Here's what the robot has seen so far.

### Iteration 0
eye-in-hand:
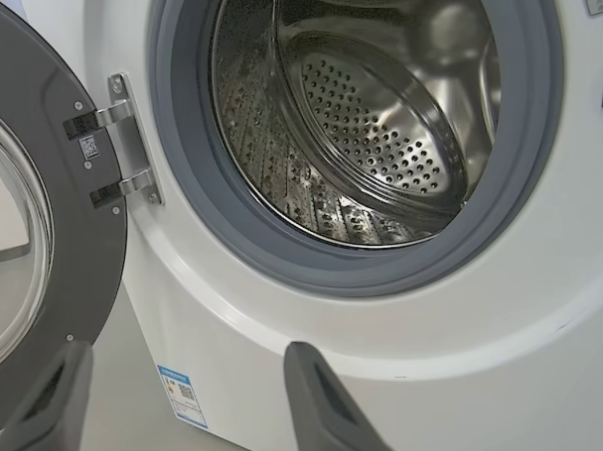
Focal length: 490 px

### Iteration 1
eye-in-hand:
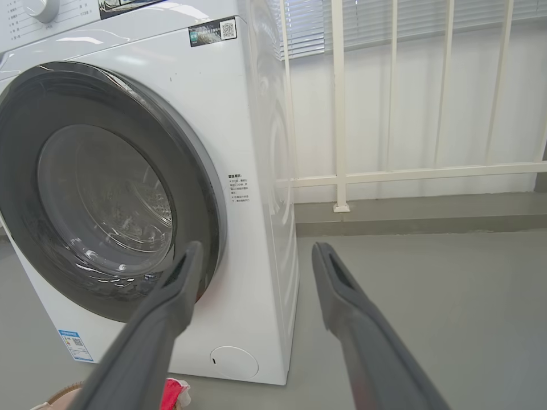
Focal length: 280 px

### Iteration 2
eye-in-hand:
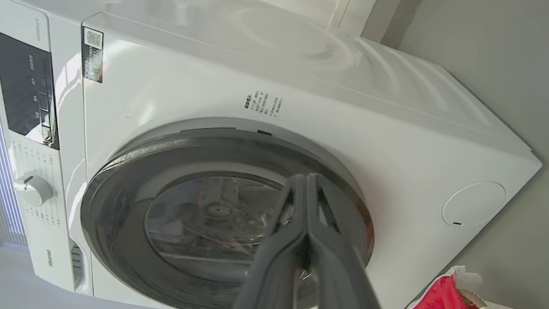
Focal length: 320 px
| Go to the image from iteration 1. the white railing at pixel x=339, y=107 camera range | 108.8 centimetres |
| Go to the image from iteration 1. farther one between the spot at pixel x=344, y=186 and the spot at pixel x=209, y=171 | the spot at pixel x=344, y=186 |
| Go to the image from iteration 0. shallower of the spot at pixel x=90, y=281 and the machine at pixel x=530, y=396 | the machine at pixel x=530, y=396 |
